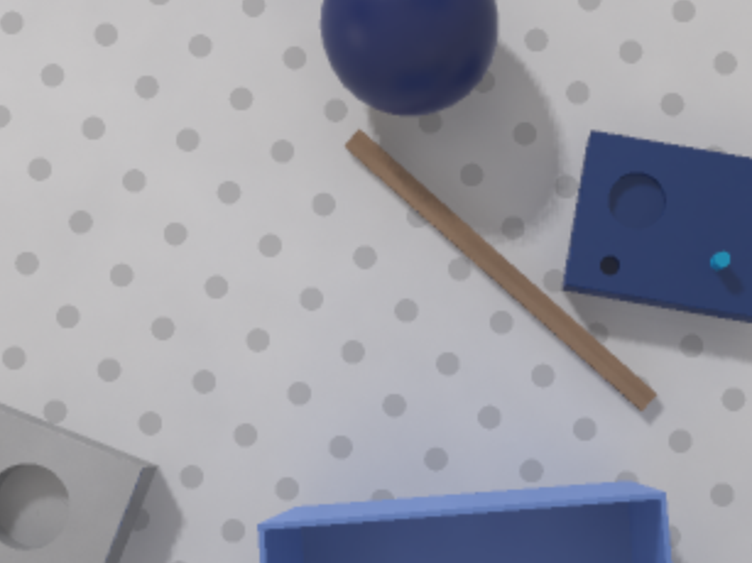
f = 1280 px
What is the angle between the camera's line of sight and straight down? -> 8 degrees
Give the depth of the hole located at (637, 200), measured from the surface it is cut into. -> 4 millimeters
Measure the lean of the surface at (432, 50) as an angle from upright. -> 53 degrees
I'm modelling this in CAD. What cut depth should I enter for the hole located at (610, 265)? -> 7 millimeters
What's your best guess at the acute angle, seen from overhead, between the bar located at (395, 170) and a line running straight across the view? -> 42 degrees
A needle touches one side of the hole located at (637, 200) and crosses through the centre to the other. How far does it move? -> 20 millimeters
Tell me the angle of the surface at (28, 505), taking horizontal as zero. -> 0 degrees
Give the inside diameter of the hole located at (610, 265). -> 7 millimeters
